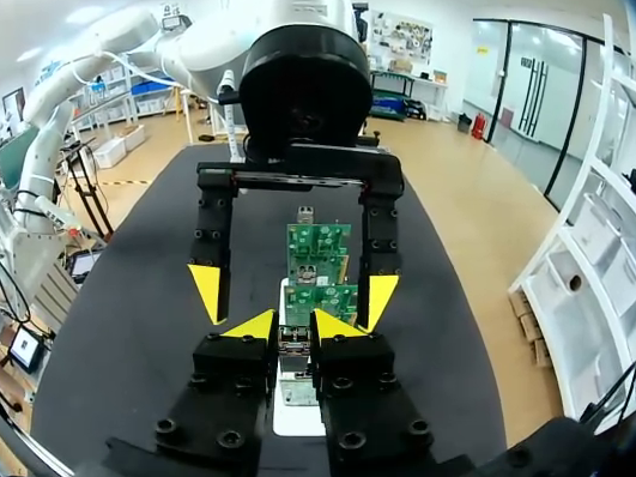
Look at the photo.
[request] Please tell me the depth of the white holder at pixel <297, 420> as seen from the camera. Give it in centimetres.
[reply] 22.8
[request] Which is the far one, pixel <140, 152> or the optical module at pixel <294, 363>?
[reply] pixel <140, 152>
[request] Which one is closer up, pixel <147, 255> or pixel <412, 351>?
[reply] pixel <412, 351>
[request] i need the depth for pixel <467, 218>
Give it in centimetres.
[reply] 178.7
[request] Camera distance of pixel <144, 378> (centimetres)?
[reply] 23.4
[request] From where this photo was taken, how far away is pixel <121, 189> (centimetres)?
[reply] 184.4
